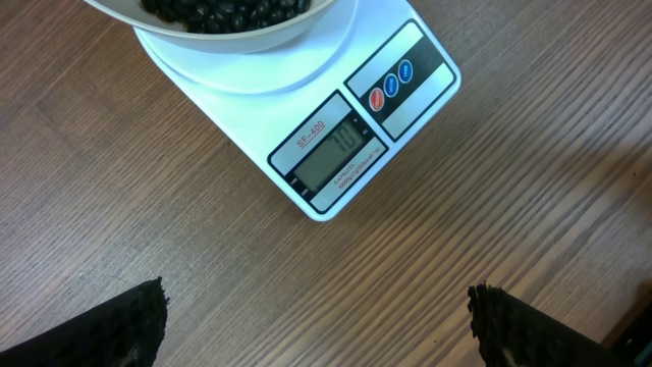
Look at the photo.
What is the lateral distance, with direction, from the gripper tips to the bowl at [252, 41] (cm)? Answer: left by 3.2
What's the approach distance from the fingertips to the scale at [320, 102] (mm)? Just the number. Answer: 150
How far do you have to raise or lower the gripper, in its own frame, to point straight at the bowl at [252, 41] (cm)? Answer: up by 6.5
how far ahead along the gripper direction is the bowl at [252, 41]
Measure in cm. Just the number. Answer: 8.4
